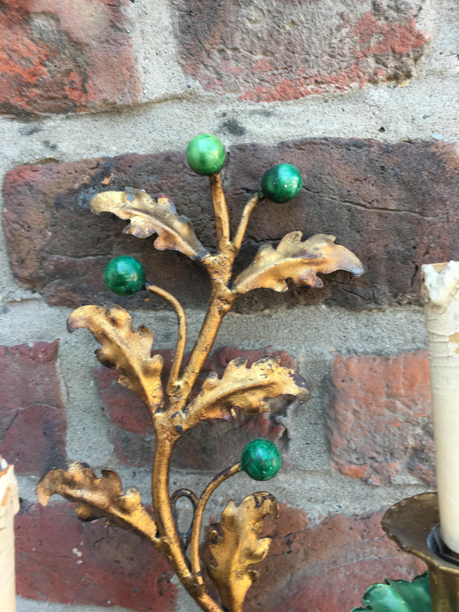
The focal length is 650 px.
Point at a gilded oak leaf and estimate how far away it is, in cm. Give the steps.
Pixel: (243, 390)
Edges: (175, 417), (301, 376)
Span in pixels = √((301 - 175)² + (417 - 376)²) = 133 px
Physical span ≈ 6.3 cm
Distance from the camera = focal length · physical span / span in pixels = 650 · 6.3 / 133 = 30.8 cm
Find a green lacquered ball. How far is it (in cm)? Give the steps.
Pixel: (281, 183)
Edges: (262, 193), (299, 172)
Span in pixels = √((299 - 262)² + (193 - 172)²) = 43 px
Physical span ≈ 2.0 cm
Distance from the camera = focal length · physical span / span in pixels = 650 · 2.0 / 43 = 30.2 cm
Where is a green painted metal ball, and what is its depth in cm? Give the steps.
Pixel: (260, 459)
Edges: (255, 439), (267, 480)
Span in pixels = √((267 - 255)² + (480 - 439)²) = 43 px
Physical span ≈ 2.0 cm
Distance from the camera = focal length · physical span / span in pixels = 650 · 2.0 / 43 = 30.2 cm
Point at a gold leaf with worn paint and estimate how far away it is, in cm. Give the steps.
Pixel: (296, 263)
Edges: (235, 280), (352, 253)
Span in pixels = √((352 - 235)² + (280 - 253)²) = 120 px
Physical span ≈ 5.8 cm
Distance from the camera = focal length · physical span / span in pixels = 650 · 5.8 / 120 = 31.4 cm
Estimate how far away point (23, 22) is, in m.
0.348
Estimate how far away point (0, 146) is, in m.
0.368
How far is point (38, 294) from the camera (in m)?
0.371
